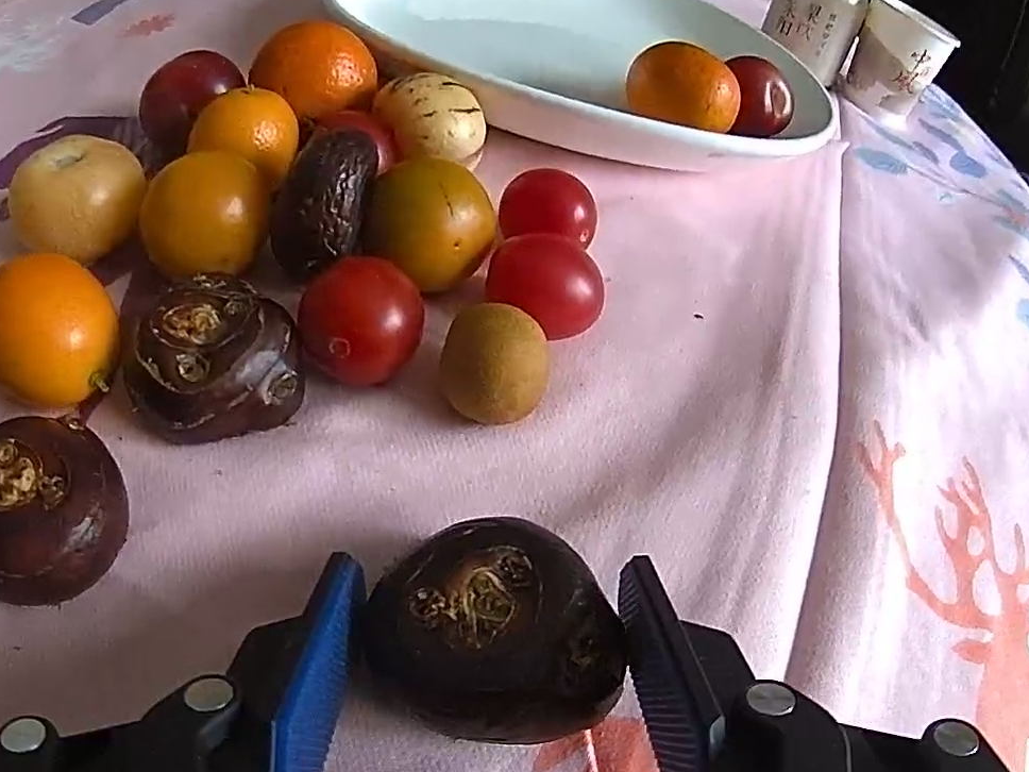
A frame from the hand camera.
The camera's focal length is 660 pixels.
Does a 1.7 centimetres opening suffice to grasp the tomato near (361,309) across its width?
No
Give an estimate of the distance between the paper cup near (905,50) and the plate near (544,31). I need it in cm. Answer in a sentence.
From the paper cup near (905,50) to the plate near (544,31) it is 24.9 centimetres.
